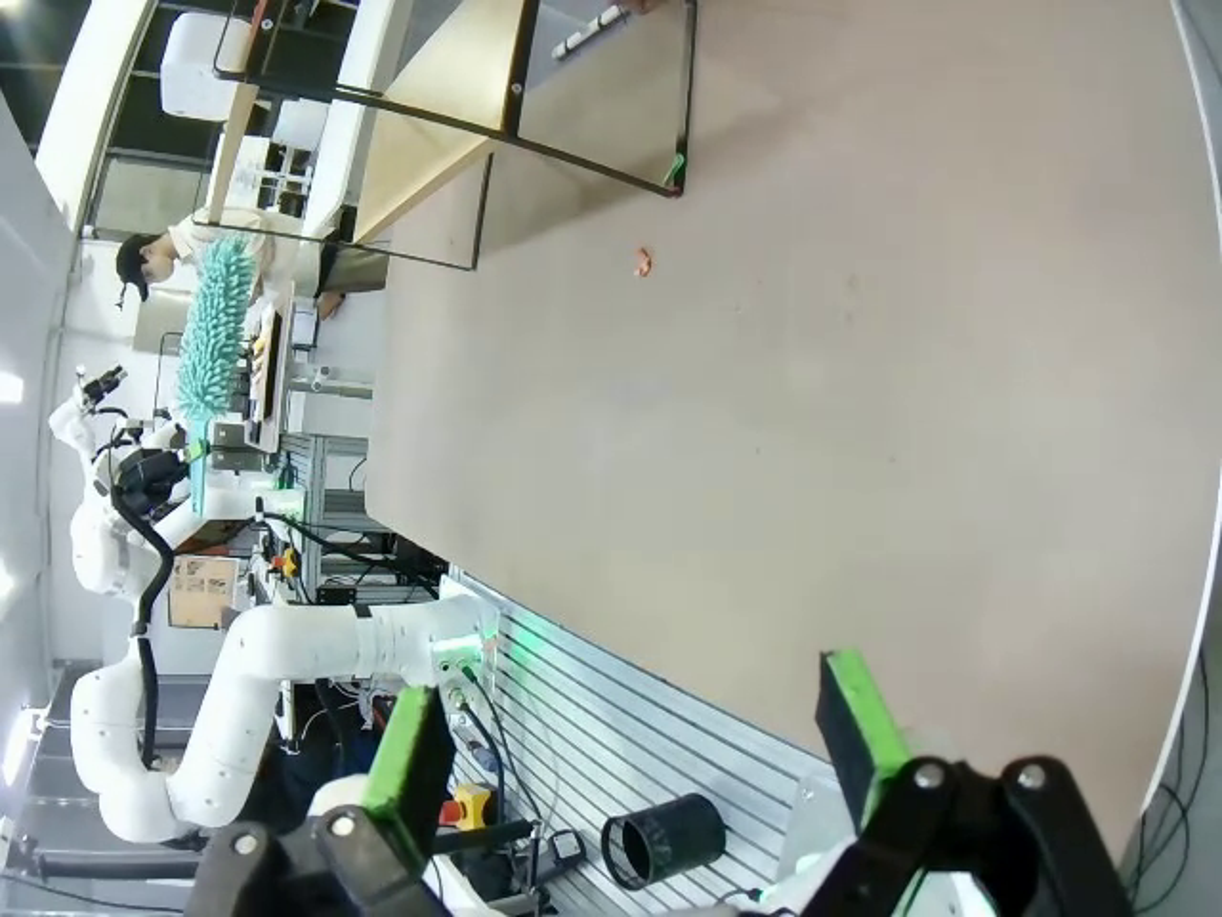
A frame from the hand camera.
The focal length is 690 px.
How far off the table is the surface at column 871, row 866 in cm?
Its height is 25.5 centimetres.

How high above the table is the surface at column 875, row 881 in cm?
Its height is 25.7 centimetres.

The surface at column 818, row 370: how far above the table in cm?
Its height is 0.0 centimetres.

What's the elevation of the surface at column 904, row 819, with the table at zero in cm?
It's 24.5 centimetres up.

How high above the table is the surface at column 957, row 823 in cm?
Its height is 23.2 centimetres.

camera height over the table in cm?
The camera is at 33.9 centimetres.

